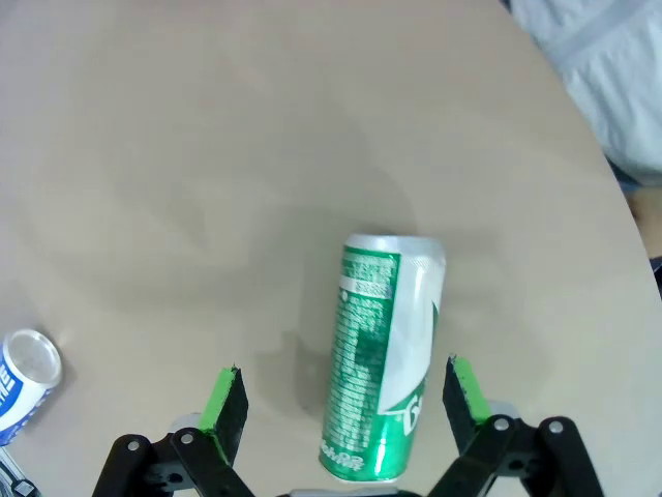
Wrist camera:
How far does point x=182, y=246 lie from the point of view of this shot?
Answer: Approx. 22 cm
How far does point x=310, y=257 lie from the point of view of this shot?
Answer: Approx. 22 cm
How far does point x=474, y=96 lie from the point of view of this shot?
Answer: Approx. 21 cm
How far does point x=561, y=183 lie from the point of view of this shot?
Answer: Approx. 21 cm
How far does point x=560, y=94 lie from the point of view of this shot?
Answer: Approx. 20 cm
